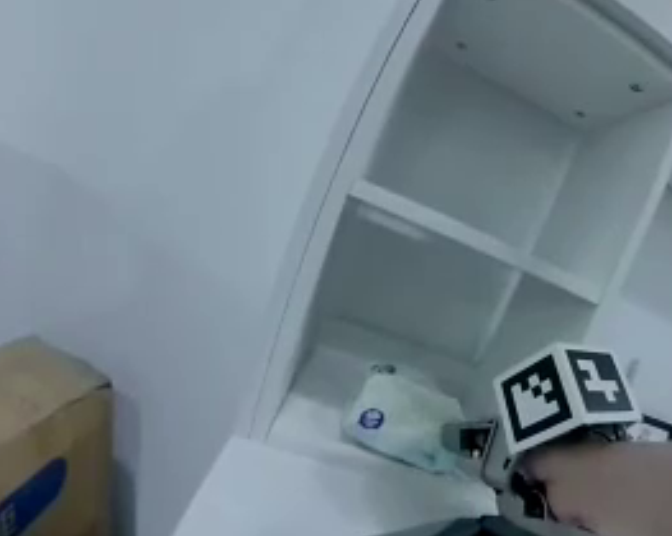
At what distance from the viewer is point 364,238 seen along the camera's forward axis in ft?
1.843

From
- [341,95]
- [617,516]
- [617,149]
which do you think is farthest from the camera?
[341,95]

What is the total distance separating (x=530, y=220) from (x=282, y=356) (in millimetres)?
405

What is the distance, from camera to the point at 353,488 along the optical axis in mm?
321

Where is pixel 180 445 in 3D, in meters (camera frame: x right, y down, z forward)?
(-0.275, 0.284, 0.625)

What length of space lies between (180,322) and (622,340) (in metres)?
0.732

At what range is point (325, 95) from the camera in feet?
1.745

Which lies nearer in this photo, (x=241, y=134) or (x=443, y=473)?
(x=443, y=473)

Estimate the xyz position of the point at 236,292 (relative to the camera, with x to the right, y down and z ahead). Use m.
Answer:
(-0.144, 0.033, 0.579)

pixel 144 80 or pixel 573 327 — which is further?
pixel 144 80

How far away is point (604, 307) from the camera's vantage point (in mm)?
305

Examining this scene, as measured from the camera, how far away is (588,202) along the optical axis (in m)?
0.398

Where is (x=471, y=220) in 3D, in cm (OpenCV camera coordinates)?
(19.2, -7.3, 53.7)

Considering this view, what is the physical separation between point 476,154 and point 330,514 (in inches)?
19.13

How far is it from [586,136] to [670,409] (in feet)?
1.885

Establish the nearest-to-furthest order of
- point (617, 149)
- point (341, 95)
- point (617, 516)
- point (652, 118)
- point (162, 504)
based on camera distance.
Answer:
point (617, 516) < point (652, 118) < point (617, 149) < point (341, 95) < point (162, 504)

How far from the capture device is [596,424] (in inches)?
7.71

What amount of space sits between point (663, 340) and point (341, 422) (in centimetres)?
60.3

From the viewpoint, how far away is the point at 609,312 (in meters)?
0.305

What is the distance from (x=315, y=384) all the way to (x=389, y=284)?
0.597 feet

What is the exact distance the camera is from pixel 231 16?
0.547 m

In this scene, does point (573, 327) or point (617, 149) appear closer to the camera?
point (573, 327)

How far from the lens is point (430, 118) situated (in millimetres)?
527
